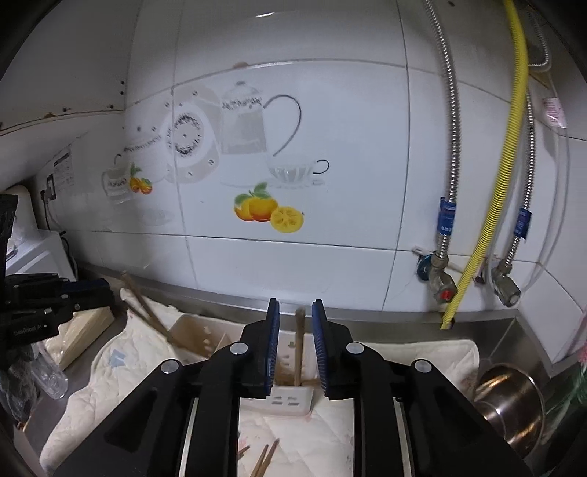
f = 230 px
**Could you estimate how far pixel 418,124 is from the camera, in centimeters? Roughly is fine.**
around 22 cm

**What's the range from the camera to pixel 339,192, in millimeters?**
around 276 mm

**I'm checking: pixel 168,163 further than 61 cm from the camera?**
no

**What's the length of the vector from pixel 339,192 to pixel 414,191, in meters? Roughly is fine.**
around 0.10 m

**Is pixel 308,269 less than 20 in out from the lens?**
yes

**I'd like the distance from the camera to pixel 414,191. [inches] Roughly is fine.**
around 10 in

